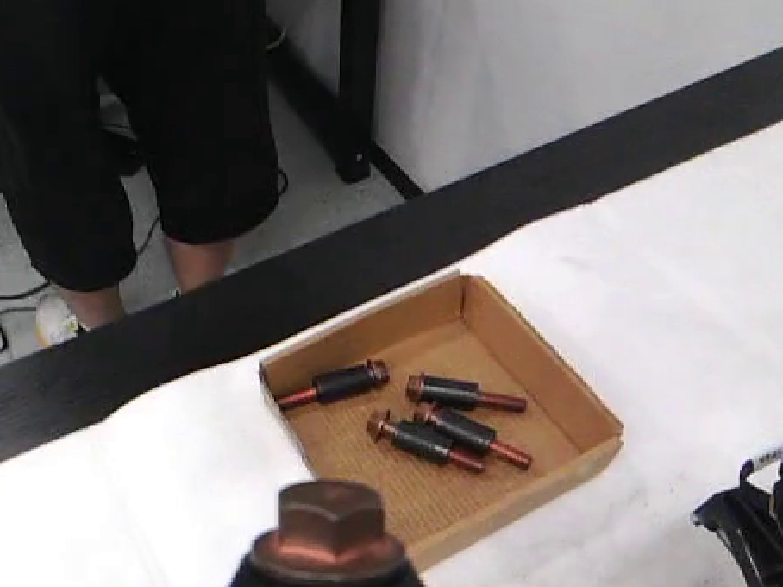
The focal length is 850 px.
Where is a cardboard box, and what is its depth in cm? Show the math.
Pixel: (566, 391)
Edge pixels: (384, 306), (507, 524)
Size in pixels = sqrt((507 - 384)^2 + (524 - 306)^2) = 250 px
Actual size: about 15.8 cm
Depth = focal length * actual size / size in pixels = 850 * 15.8 / 250 = 53.7 cm
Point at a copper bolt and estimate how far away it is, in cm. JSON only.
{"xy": [328, 523], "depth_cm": 10.4}
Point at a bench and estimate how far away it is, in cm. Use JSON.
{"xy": [16, 416], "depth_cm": 54.3}
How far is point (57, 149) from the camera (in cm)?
90.5
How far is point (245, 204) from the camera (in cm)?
108.5
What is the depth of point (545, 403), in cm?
52.7
